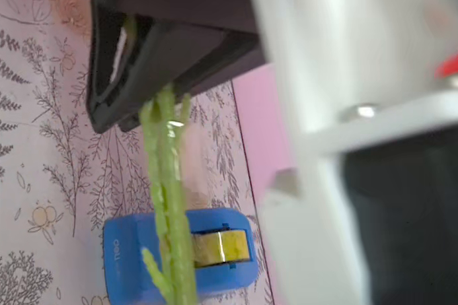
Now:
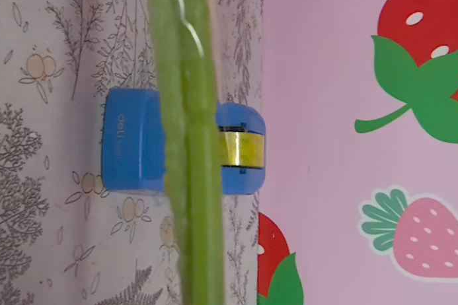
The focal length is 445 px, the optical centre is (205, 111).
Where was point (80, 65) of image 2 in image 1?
[76, 207]
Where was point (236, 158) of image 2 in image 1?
[222, 255]
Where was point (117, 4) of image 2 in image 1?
[101, 151]
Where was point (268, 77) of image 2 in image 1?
[258, 177]
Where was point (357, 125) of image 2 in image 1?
hidden
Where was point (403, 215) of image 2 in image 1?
hidden
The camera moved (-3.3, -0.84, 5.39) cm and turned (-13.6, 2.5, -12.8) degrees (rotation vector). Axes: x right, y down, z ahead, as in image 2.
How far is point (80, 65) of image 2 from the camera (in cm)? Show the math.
In image 1: (76, 207)
Lens distortion: small, but non-square pixels can throw off triangulation
Depth by eye ≈ 22.7 cm
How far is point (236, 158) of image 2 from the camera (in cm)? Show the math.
In image 1: (222, 255)
Lens distortion: small, but non-square pixels can throw off triangulation
Depth by eye ≈ 26.4 cm
